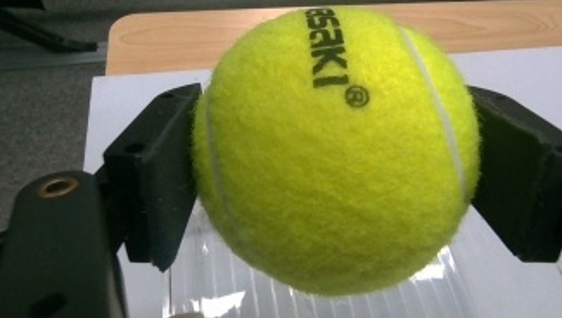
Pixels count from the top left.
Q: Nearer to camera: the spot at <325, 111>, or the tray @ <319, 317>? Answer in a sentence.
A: Of the spot at <325, 111> and the tray @ <319, 317>, the one in front from the camera's view is the spot at <325, 111>.
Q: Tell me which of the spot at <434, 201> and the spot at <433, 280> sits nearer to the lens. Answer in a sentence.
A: Between the spot at <434, 201> and the spot at <433, 280>, the lens is nearest to the spot at <434, 201>.
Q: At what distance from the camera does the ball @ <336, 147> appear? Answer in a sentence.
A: The camera sees the ball @ <336, 147> at a depth of 7.3 cm.
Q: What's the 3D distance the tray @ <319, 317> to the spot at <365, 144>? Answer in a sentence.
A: The distance separating the tray @ <319, 317> and the spot at <365, 144> is roughly 15.7 cm.
